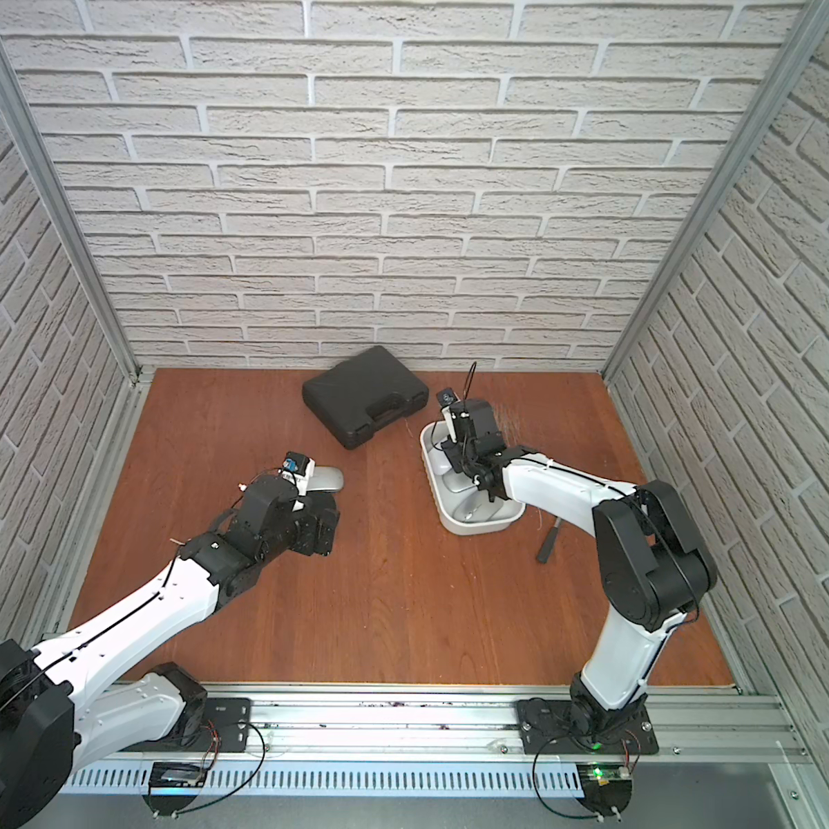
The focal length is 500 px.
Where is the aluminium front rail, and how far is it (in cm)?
(293, 724), 76.5 cm
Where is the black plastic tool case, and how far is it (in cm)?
(355, 398), 111.2 cm
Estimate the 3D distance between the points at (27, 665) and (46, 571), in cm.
58.3
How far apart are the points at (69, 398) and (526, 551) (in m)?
0.938
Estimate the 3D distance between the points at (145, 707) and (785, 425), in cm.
98.0
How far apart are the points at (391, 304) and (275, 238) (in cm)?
29.1
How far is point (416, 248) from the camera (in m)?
1.019
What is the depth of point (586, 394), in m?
1.199
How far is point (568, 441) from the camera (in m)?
1.113
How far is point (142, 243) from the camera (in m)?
1.005
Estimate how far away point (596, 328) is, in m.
1.169
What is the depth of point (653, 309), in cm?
108.4
